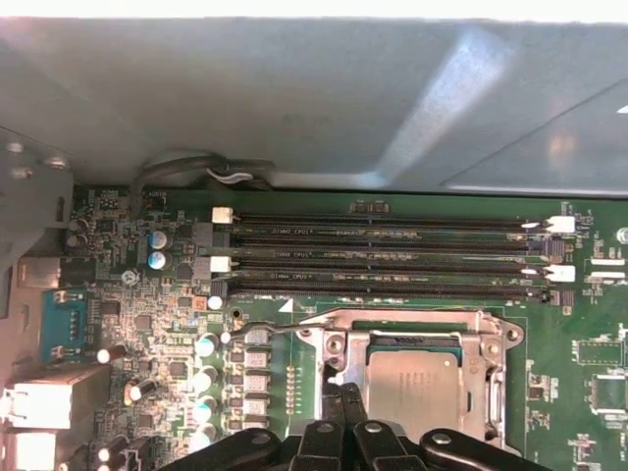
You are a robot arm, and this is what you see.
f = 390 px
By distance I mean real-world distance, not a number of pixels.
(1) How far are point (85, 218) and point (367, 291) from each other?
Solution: 0.135 m
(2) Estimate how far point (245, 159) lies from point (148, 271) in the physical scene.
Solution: 0.074 m
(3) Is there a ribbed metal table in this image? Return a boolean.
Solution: False
